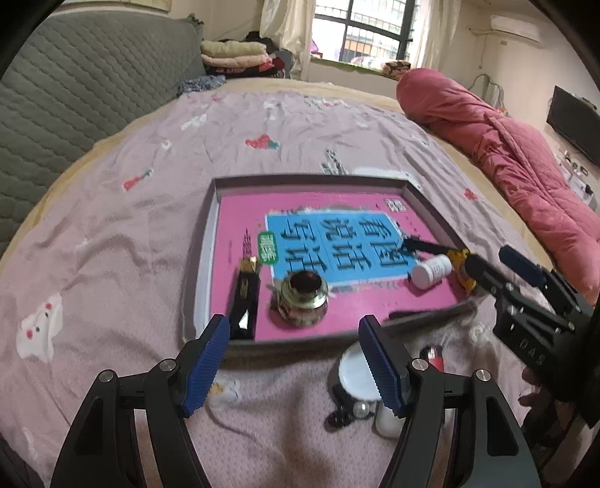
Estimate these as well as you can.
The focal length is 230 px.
**does point <167, 324> sit closer to the lens than point <353, 203> does
Format: JSON**
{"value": true}

**Range to point <467, 209>? [inches] Format: JSON**
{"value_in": 13.9}

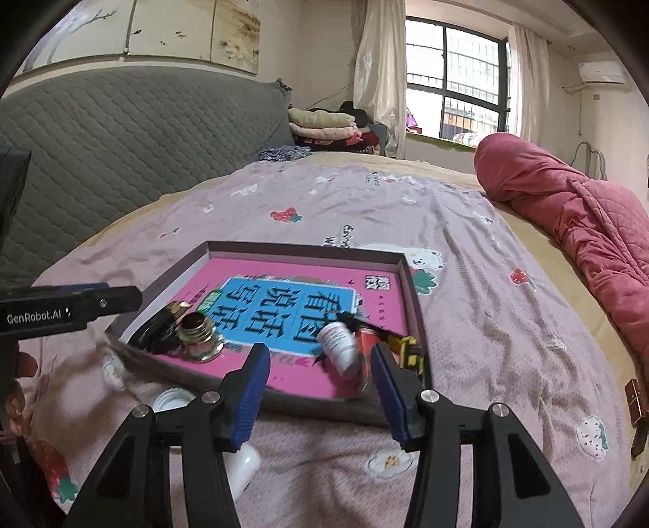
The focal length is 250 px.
**does point <164, 243> sit closer to the lens than point <197, 300> does
Format: JSON**
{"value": false}

**Range to point <198, 335>? [inches] Format: JSON**
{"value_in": 7.7}

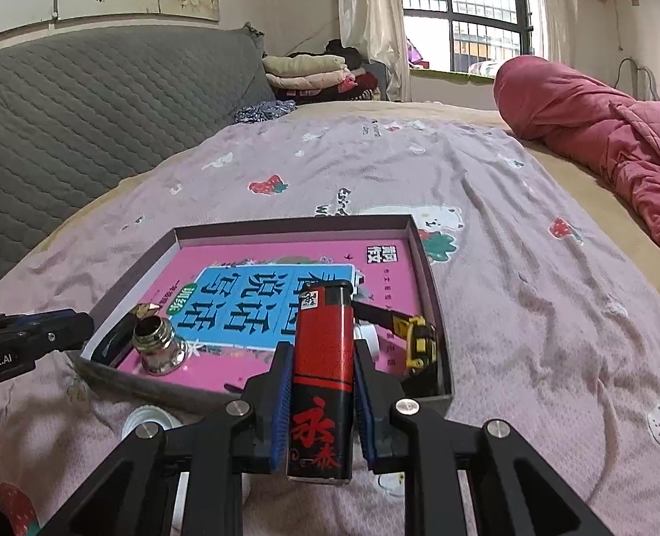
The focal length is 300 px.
**does point <394, 80> sit closer to the lens than point <268, 79> does
Format: JSON**
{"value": false}

**Range to point <309, 269>? [inches] Format: JSON**
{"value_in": 11.9}

